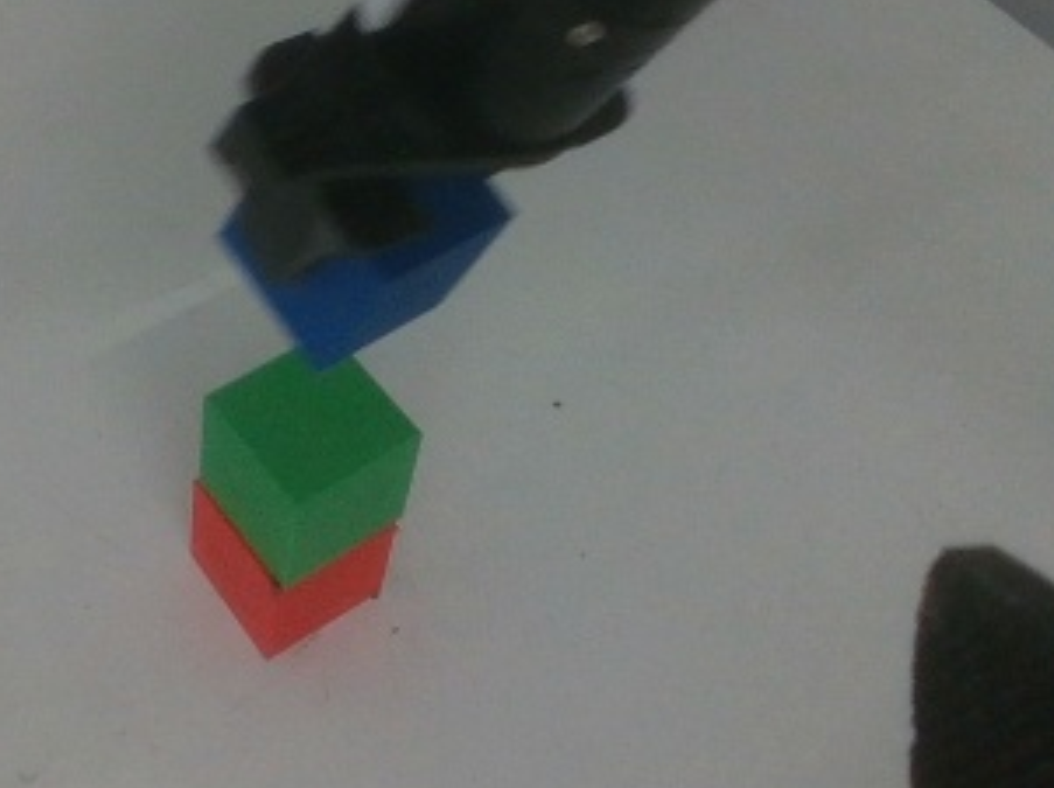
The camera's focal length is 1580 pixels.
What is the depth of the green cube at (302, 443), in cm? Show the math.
Physical size ≈ 6.5 cm
Opposite edges: (255, 370), (363, 538)
Size in pixels = √((363 - 255)² + (538 - 370)²) = 200 px
Distance from the camera = focal length × physical size / size in pixels = 1580 × 6.5 / 200 = 51.4 cm
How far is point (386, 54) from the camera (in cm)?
34.1
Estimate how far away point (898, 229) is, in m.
0.710
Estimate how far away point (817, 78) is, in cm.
77.0
